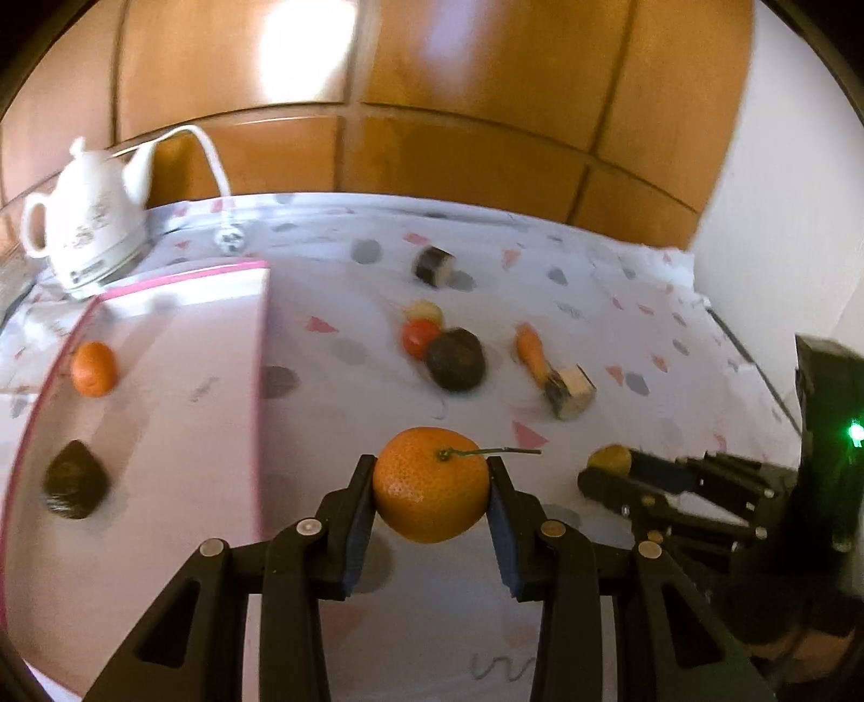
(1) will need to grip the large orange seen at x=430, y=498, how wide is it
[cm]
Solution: 3.7
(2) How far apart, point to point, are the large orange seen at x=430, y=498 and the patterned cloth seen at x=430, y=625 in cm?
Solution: 7.7
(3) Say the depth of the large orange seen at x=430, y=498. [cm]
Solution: 9.2
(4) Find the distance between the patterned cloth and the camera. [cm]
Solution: 11.6
